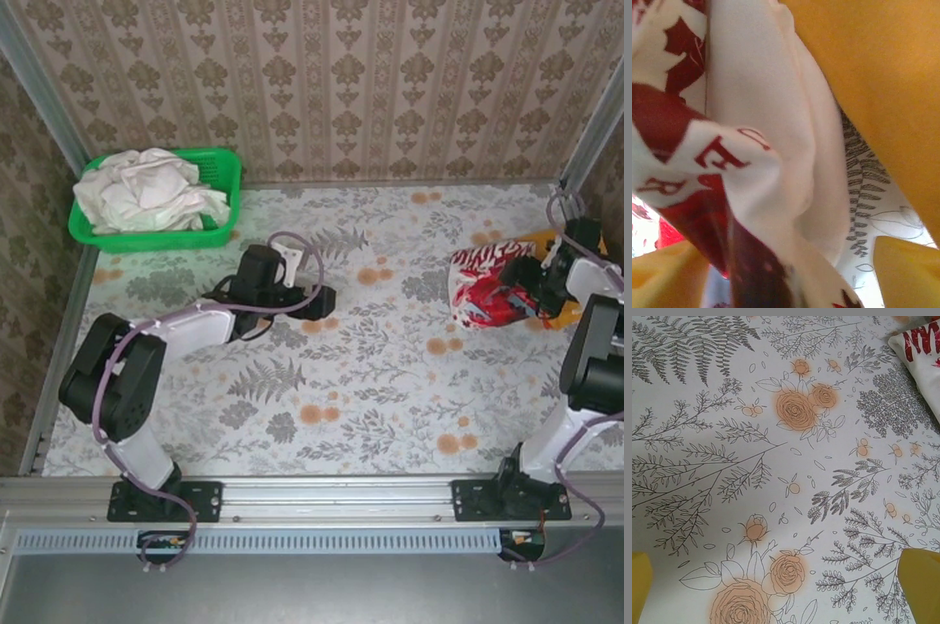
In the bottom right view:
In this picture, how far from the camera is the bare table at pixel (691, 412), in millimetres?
Around 193mm.

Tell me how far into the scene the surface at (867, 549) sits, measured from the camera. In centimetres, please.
Roughly 21.3cm from the viewpoint.

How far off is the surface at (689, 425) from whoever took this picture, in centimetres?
I'd say 18.8cm.

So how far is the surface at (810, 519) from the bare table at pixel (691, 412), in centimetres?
Close to 12.7cm.

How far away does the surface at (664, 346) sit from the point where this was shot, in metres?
0.204m from the camera.

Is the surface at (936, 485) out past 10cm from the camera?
yes

